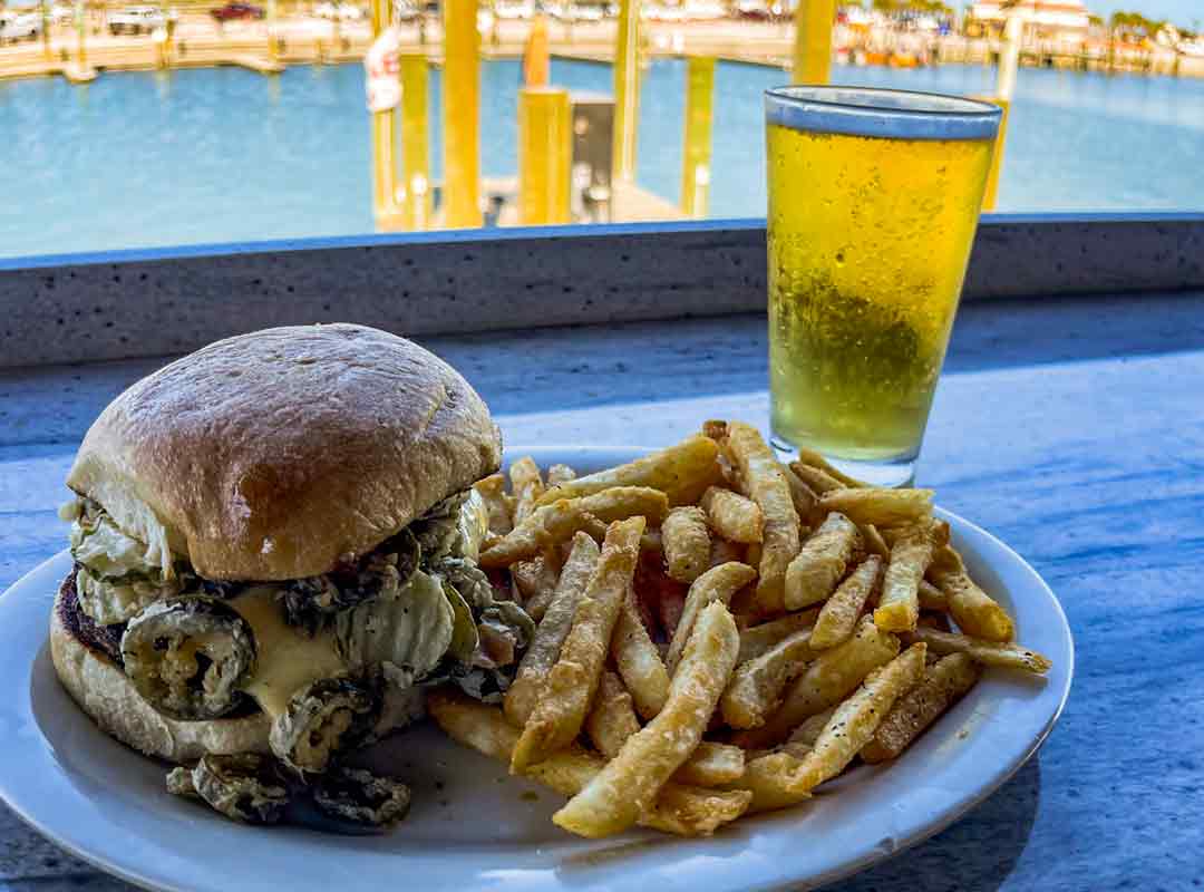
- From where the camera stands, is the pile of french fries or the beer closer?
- The pile of french fries.
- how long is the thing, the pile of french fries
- 161 millimetres.
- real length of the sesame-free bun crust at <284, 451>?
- 115 millimetres.
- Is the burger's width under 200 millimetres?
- Yes.
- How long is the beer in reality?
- 133 millimetres.
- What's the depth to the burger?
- 442 millimetres.
